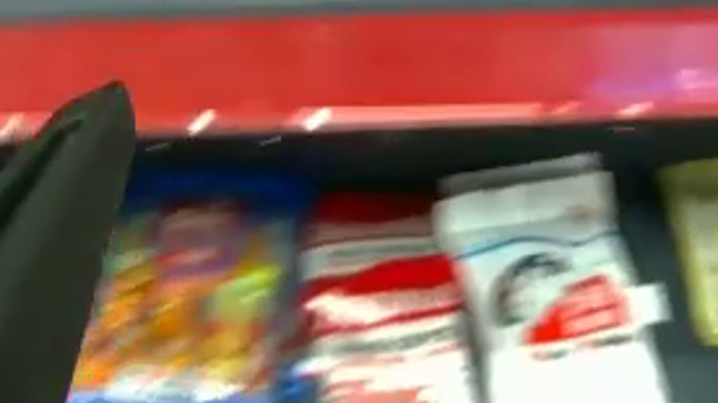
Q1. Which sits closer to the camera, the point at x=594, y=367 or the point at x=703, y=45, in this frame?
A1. the point at x=703, y=45

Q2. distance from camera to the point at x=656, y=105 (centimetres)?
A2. 31.6 centimetres

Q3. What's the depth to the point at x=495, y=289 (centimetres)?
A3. 66.8 centimetres

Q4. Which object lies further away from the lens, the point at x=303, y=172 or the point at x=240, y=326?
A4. the point at x=303, y=172

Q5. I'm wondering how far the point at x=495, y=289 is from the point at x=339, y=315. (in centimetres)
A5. 12.3 centimetres

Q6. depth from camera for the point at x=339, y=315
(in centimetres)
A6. 66.7 centimetres

